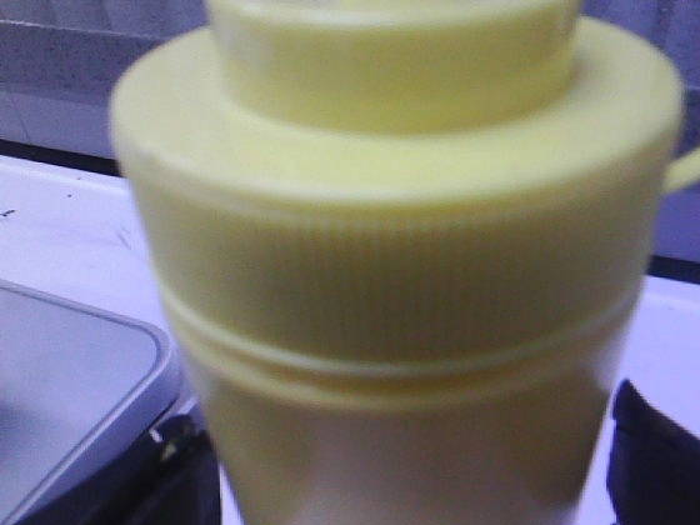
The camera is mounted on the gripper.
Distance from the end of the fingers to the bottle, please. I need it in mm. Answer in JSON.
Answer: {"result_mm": 64}
